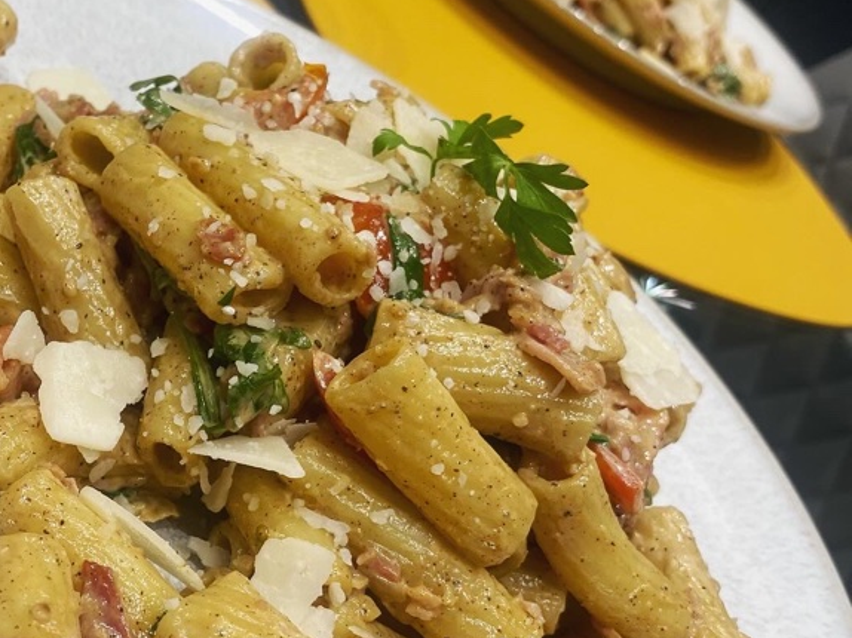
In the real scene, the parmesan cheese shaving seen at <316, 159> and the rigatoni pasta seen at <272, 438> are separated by 50 millimeters, point to point.
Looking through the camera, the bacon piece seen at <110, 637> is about 244 millimeters away.
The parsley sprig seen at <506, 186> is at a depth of 286 millimeters.
